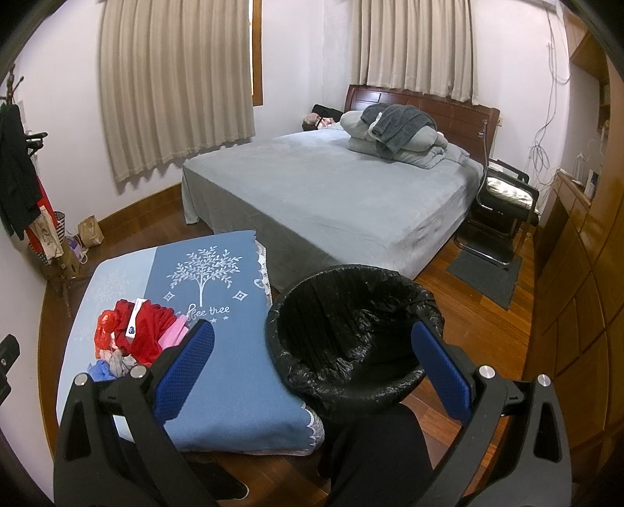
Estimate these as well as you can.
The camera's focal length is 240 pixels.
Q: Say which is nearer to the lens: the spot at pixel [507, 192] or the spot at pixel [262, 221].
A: spot at pixel [262, 221]
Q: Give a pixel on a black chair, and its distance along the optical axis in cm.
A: [499, 206], 118.4 cm
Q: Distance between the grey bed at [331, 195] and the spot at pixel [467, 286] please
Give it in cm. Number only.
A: 95.1
